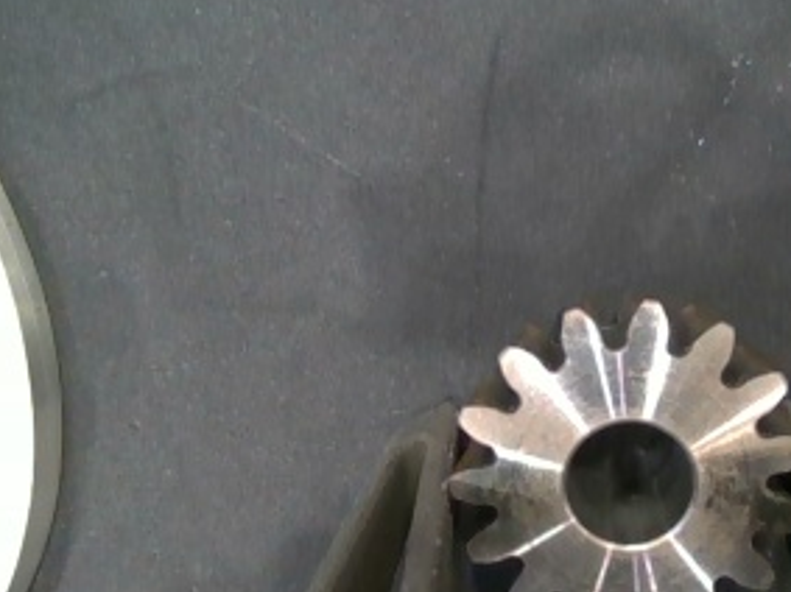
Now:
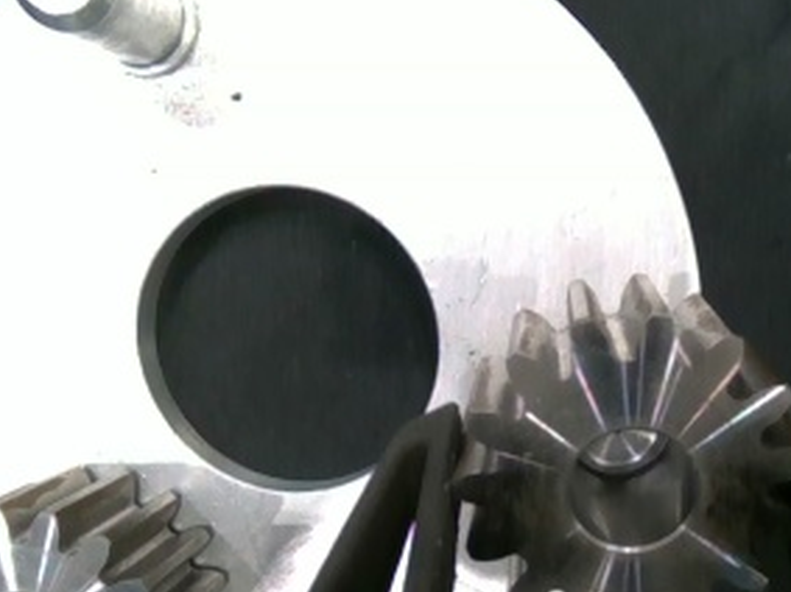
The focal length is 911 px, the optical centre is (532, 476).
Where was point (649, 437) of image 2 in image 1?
moved
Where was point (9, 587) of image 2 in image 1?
out of view
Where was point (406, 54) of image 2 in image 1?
out of view
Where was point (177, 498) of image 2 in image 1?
out of view
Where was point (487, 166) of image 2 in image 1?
out of view
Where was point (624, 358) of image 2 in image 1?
moved
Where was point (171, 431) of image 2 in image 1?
out of view
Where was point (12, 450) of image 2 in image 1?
out of view
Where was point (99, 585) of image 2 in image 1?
out of view
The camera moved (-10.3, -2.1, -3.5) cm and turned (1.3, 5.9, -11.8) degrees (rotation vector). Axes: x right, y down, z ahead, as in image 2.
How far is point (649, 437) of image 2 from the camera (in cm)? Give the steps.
Match in image 1: it moved, so can't triangulate
Depth ≈ 10.7 cm
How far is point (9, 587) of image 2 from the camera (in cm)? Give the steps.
Match in image 1: out of view, so can't triangulate
Depth ≈ 13.2 cm
